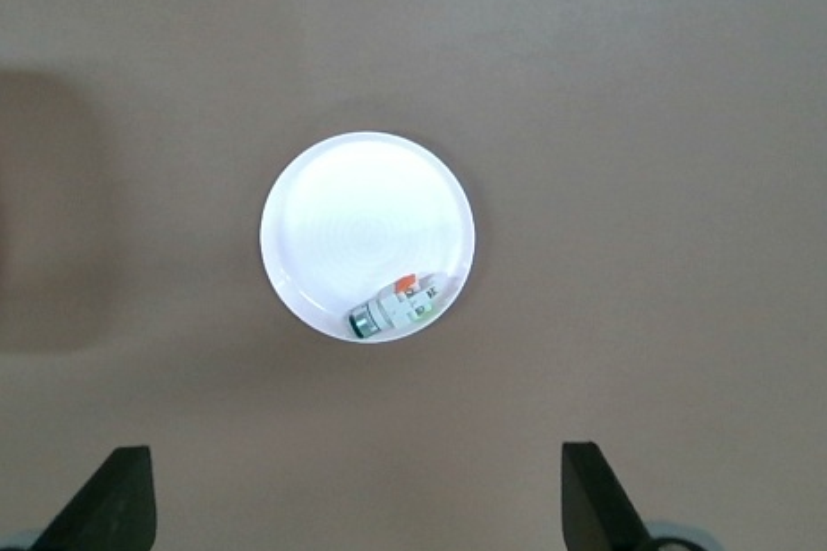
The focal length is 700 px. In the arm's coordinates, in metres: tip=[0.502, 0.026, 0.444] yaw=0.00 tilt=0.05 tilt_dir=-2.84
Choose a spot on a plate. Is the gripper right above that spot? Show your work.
Plate: pixel (366, 210)
Going straight down, the gripper lands at: (411, 204)
Offset right in the image ≈ -0.040 m
Offset up in the image ≈ -0.005 m
Image right, in the arm's axes = (cos(yaw), sin(yaw)) = (cos(0.00), sin(0.00)) = (1.000, 0.000)
Image up, in the arm's axes = (-sin(yaw), cos(yaw)) = (0.000, 1.000)
Move = offset right × image right + offset up × image up = -0.040 × (1.000, 0.000) + (-0.005) × (0.000, 1.000) = (-0.040, -0.005) m
Target = tip + move = (0.502, 0.026) + (-0.040, -0.005) = (0.462, 0.021) m
Length of the move = √((-0.040)² + (-0.005)²) = 0.040 m
Lined up (within 0.02 m)? 0.040 ≥ 0.02, so no
